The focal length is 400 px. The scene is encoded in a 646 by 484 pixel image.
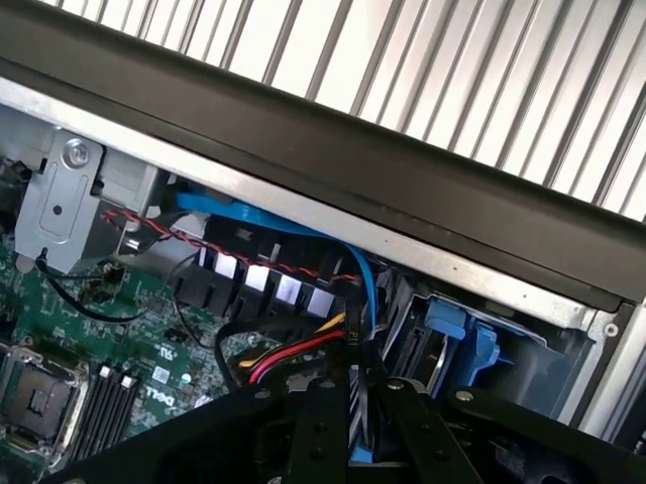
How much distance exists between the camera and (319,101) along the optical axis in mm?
331

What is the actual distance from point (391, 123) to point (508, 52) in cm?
10.5

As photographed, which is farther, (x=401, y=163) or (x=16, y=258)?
(x=16, y=258)

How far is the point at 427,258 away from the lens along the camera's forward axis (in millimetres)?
155

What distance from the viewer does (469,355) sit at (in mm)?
202

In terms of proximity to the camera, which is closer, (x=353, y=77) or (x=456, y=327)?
(x=456, y=327)

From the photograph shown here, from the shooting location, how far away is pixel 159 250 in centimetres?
33.9

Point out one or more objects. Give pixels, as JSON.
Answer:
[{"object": "blue cable", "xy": [252, 218]}, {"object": "disk", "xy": [361, 457]}]

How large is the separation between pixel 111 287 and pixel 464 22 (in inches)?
14.28

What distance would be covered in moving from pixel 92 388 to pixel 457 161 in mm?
350

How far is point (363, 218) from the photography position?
15.9 centimetres

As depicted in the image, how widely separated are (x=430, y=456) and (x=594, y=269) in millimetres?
113

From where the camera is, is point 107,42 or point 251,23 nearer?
point 107,42

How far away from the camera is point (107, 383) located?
0.34 m

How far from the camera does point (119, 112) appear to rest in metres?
0.17

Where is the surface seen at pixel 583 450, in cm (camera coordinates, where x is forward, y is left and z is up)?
(8.0, -5.3, -4.2)

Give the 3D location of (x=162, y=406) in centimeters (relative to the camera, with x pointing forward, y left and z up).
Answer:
(33.8, 13.8, -13.8)

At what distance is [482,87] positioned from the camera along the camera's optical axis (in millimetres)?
315
